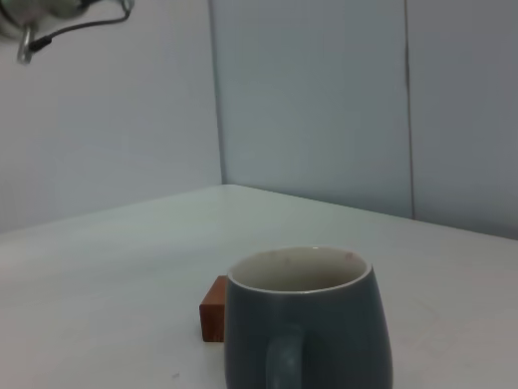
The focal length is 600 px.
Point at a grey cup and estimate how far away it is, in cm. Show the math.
Position in the image: (309, 336)
Edge pixels: (224, 330), (387, 330)
Span in pixels = 387 - 224 = 163 px
Physical span: about 8.6 cm
Distance from the camera = focal length * physical span / span in pixels = 600 * 8.6 / 163 = 31.7 cm
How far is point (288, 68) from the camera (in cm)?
89.0
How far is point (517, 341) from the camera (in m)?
0.420
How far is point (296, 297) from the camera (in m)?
0.294
